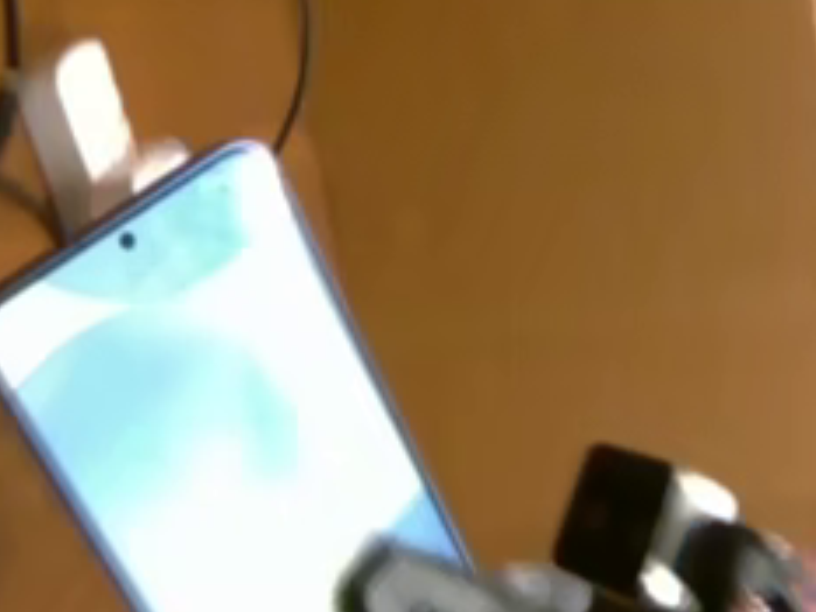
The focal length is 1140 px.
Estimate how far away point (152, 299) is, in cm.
23.1
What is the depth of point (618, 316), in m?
0.964
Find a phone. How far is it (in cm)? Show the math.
Position in the image: (180, 372)
Endpoints: (109, 569), (386, 398)
Apparent size = √((386 - 109)² + (569 - 398)²) = 326 px
Real size ≈ 7.1 cm
Depth = focal length · real size / apparent size = 1140 · 7.1 / 326 = 24.8 cm
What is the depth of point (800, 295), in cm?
92.7
